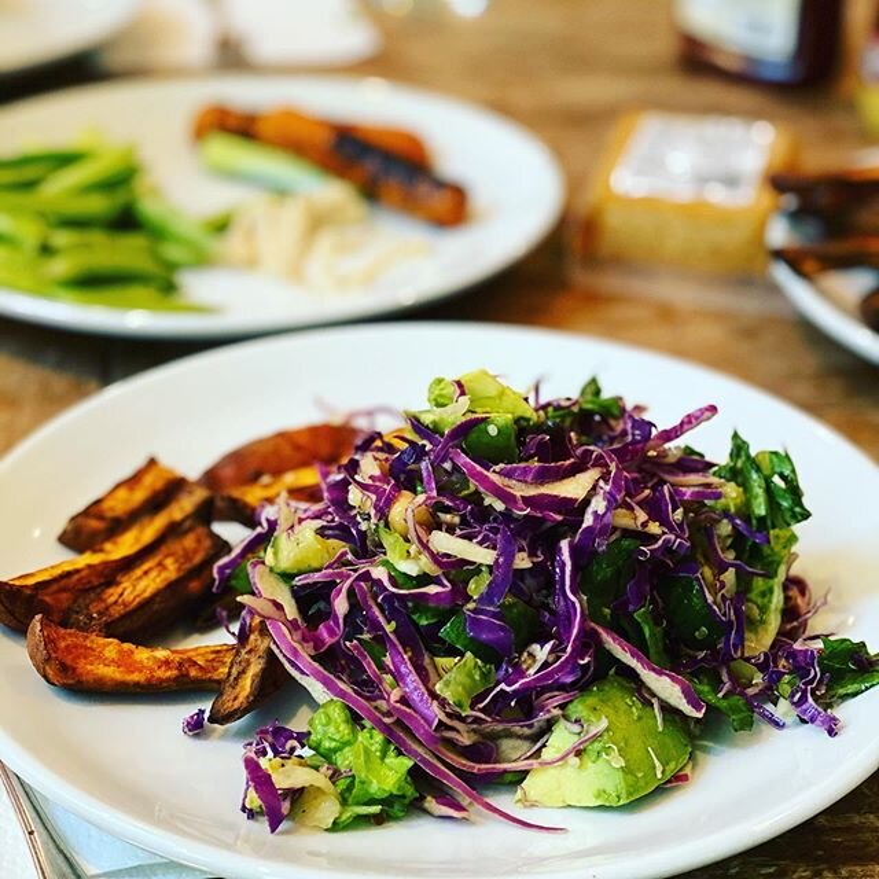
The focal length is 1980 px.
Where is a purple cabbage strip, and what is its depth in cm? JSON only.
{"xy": [390, 727], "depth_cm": 55.4}
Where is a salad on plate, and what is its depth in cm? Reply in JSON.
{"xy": [530, 611], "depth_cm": 56.4}
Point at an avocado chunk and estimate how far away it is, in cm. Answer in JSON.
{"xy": [610, 751], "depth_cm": 54.2}
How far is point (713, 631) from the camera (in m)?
0.573
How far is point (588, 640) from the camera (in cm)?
56.1
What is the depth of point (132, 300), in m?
0.820
